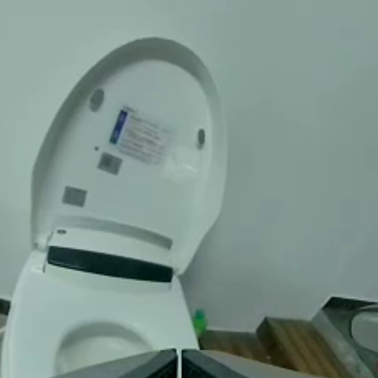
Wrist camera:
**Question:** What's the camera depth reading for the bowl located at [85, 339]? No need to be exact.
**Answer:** 43cm or so.

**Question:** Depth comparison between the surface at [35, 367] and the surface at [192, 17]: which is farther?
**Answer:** I'd go with the surface at [192, 17].

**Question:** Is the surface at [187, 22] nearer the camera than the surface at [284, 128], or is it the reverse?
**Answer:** The closer one is the surface at [187, 22].

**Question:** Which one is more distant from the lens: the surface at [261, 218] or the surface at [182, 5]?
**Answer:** It would be the surface at [261, 218].

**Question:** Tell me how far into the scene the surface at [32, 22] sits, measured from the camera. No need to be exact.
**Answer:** The depth is 51cm.

